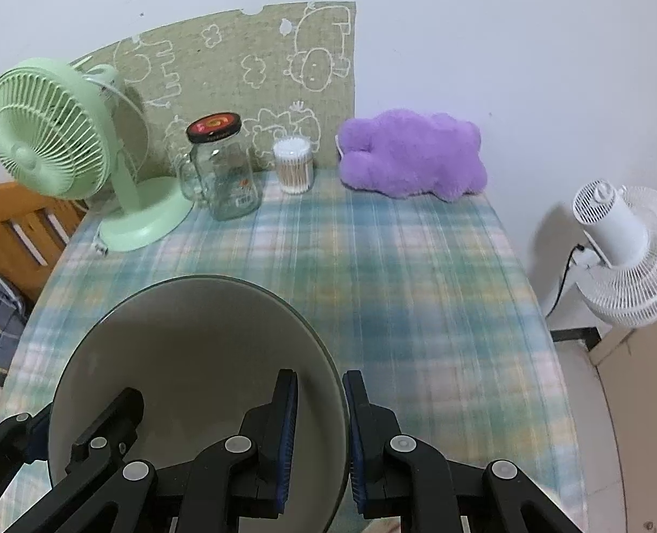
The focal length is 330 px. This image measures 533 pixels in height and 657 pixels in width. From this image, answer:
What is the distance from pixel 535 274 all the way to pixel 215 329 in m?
0.86

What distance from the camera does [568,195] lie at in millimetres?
565

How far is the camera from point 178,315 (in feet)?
0.43

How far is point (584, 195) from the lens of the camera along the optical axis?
1.434 feet

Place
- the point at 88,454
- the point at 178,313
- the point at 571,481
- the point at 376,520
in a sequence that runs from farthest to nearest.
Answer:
the point at 571,481 → the point at 376,520 → the point at 178,313 → the point at 88,454

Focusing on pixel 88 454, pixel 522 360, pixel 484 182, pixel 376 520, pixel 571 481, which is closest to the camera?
pixel 88 454

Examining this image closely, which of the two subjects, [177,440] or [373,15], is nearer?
[177,440]

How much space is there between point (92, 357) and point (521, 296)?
16.26 inches

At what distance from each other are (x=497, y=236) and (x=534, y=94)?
269mm

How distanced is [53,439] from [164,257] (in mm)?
352

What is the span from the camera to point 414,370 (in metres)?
0.30

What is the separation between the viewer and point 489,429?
0.25 meters

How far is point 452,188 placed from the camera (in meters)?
0.46

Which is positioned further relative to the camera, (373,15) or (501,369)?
(373,15)

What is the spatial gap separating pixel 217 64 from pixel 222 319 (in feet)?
1.44

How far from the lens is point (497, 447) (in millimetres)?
241

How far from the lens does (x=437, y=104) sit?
458mm

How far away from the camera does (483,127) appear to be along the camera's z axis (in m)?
0.48

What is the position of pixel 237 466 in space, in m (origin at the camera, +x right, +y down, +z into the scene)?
(-0.021, 0.047, 0.065)

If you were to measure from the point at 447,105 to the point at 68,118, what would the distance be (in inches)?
20.08

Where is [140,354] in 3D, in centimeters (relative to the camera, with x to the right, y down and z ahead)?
(-8.6, 3.9, 13.0)

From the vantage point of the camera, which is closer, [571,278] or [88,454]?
[88,454]

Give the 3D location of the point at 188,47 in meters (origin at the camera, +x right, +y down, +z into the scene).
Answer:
(-0.198, -0.326, 0.375)
